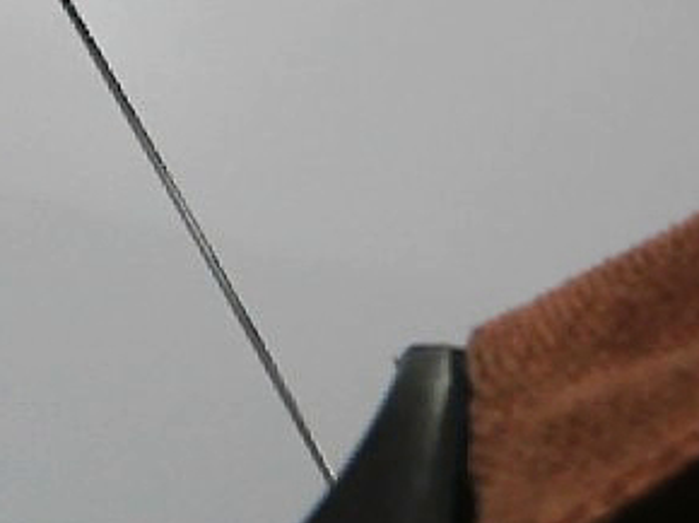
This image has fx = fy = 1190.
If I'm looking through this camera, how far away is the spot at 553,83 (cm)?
76.3

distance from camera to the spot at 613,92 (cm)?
76.1

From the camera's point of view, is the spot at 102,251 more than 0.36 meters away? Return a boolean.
True

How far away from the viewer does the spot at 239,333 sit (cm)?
73.5

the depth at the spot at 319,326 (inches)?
29.0

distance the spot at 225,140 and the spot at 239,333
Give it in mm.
122

